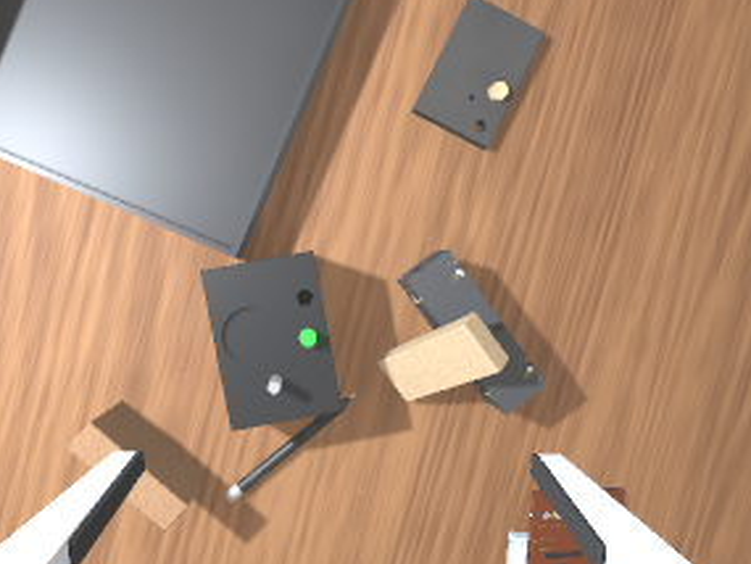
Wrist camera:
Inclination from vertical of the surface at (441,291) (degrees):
90°
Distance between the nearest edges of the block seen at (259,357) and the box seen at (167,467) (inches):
2.3 inches
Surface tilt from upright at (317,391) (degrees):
90°
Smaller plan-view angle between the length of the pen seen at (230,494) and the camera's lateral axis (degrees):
39°
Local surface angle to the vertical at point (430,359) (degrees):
39°
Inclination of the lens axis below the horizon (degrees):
83°
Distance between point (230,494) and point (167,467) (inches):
2.5 inches
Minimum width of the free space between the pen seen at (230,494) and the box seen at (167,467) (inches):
0.9 inches
